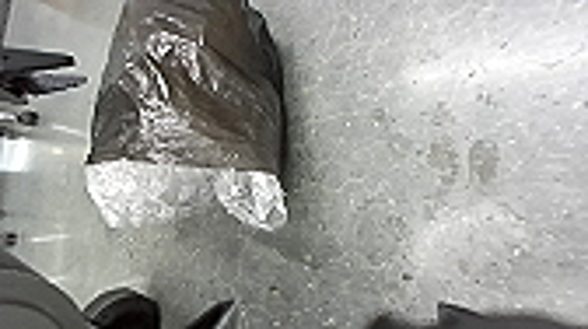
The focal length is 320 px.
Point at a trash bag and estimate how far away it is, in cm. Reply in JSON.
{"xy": [183, 155], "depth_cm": 34.9}
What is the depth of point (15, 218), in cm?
134.1
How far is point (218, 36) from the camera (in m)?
0.387
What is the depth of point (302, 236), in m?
0.451
